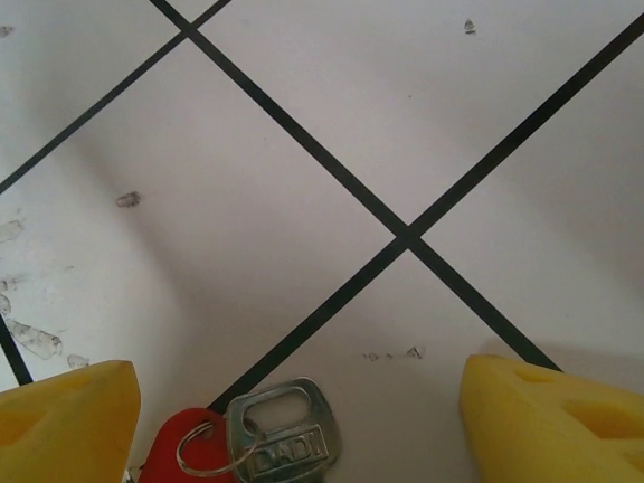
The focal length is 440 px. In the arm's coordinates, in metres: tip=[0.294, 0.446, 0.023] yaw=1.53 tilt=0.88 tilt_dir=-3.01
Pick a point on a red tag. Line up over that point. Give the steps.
Red tag: pixel (204, 454)
Spot straight below the gripper: (307, 384)
Gap right in the picture ≈ -0.024 m
Gap up in the picture ≈ -0.015 m
Picture right, in the arm's axes = (cos(yaw), sin(yaw)) = (cos(1.53), sin(1.53)) = (0.041, 0.999)
Picture up, in the arm's axes = (-sin(yaw), cos(yaw)) = (-0.999, 0.041)
Move = gap right × picture right + gap up × picture up = -0.024 × (0.041, 0.999) + (-0.015) × (-0.999, 0.041) = (0.014, -0.025) m
New position = tip + move = (0.294, 0.446) + (0.014, -0.025) = (0.308, 0.421) m
Distance to move = √(0.014² + (-0.025)²) = 0.029 m
Lined up already (within 0.02 m)? 0.029 ≥ 0.02, so no
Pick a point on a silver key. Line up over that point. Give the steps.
Silver key: pixel (297, 452)
Spot straight below the gripper: (307, 384)
Gap right in the picture ≈ -0.003 m
Gap up in the picture ≈ -0.014 m
Picture right, in the arm's axes = (cos(yaw), sin(yaw)) = (cos(1.53), sin(1.53)) = (0.041, 0.999)
Picture up, in the arm's axes = (-sin(yaw), cos(yaw)) = (-0.999, 0.041)
Move = gap right × picture right + gap up × picture up = -0.003 × (0.041, 0.999) + (-0.014) × (-0.999, 0.041) = (0.014, -0.004) m
New position = tip + move = (0.294, 0.446) + (0.014, -0.004) = (0.308, 0.442) m
Distance to move = √(0.014² + (-0.004)²) = 0.015 m
Lined up already (within 0.02 m)? 0.015 < 0.02, so yes
